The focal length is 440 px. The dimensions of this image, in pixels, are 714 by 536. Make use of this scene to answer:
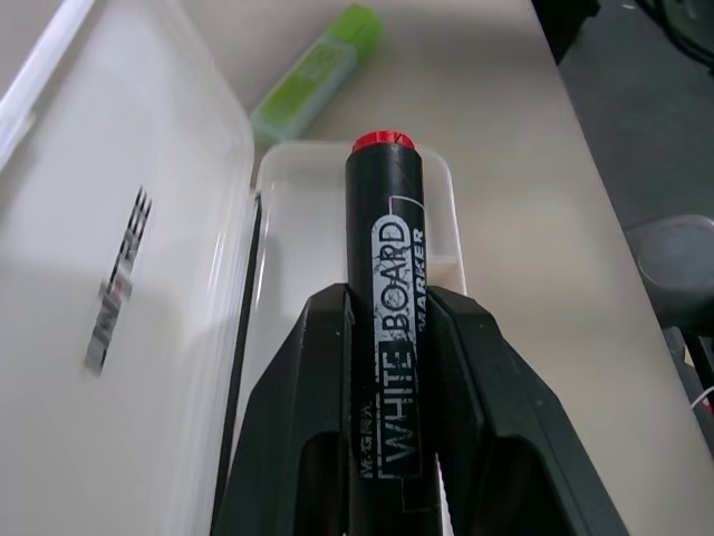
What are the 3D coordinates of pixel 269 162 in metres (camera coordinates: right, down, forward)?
(-0.043, -0.053, 0.216)

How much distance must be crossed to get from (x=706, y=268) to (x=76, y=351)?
0.415 metres

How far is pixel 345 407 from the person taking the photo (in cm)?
6.1

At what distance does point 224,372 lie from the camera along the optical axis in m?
0.157

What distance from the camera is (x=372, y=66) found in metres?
0.255

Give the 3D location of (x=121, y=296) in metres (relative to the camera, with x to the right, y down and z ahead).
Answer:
(-0.066, 0.008, 0.122)

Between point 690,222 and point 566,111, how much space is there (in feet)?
0.698

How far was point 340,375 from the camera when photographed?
0.065 m

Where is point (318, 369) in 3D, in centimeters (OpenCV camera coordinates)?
(-0.6, 1.5, 6.6)

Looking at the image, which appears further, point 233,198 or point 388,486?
point 233,198

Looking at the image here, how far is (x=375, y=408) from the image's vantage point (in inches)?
3.15

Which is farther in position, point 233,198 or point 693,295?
point 693,295

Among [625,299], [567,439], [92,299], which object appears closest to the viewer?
[567,439]

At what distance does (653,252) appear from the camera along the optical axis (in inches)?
13.93

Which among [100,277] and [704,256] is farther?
[704,256]

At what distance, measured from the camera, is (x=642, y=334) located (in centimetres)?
17.5

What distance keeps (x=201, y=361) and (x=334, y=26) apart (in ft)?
0.679

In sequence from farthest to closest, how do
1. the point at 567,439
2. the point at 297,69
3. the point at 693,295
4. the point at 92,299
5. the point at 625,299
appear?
the point at 693,295 → the point at 297,69 → the point at 625,299 → the point at 92,299 → the point at 567,439

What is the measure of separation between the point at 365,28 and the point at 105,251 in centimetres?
20.6

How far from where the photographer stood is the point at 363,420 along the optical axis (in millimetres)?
80

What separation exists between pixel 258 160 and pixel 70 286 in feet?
0.434

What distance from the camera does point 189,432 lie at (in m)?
0.141

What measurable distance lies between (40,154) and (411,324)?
0.306 ft
